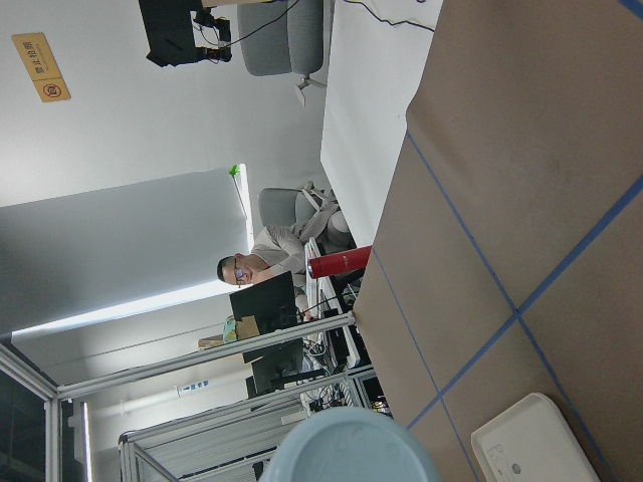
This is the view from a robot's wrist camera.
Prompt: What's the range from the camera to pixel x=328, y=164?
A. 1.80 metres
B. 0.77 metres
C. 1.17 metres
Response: A

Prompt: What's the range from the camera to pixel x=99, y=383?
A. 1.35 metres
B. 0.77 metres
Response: A

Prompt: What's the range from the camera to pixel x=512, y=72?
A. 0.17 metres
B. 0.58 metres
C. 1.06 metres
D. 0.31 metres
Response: B

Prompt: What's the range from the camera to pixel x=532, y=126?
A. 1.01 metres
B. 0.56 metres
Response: B

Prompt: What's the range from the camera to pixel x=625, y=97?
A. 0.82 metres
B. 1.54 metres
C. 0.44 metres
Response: C

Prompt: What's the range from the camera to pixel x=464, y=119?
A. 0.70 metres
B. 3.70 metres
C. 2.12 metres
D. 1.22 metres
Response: A

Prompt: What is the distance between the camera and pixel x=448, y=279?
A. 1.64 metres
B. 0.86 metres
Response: B

